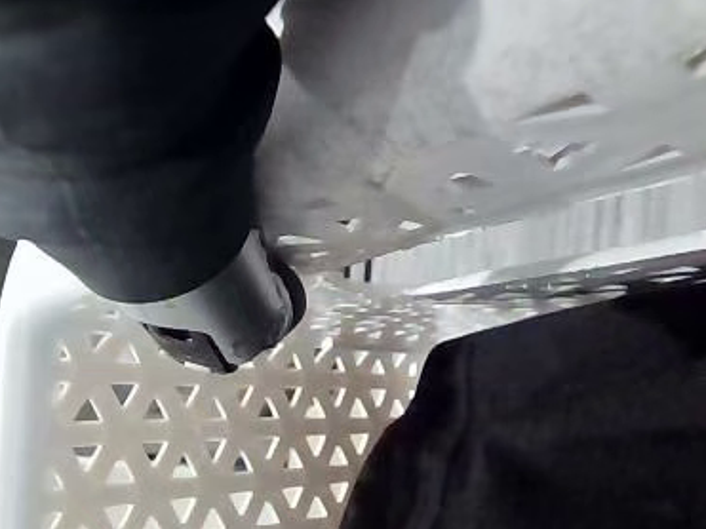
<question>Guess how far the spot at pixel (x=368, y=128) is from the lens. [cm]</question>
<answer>Depth: 8.2 centimeters.</answer>
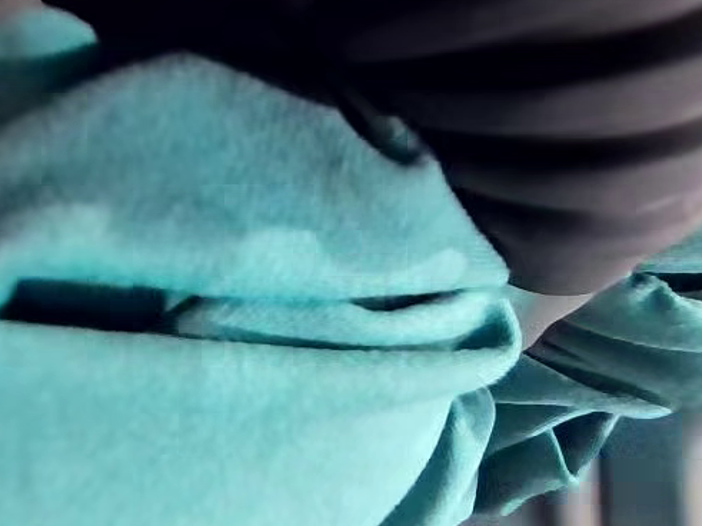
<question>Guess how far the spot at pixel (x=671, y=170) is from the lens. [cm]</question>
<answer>Depth: 6.5 centimeters.</answer>
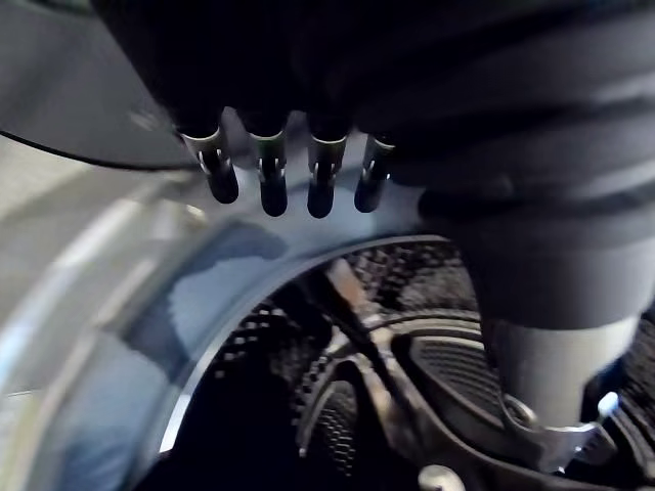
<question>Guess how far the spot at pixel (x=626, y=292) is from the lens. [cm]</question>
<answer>Depth: 6.5 centimeters.</answer>
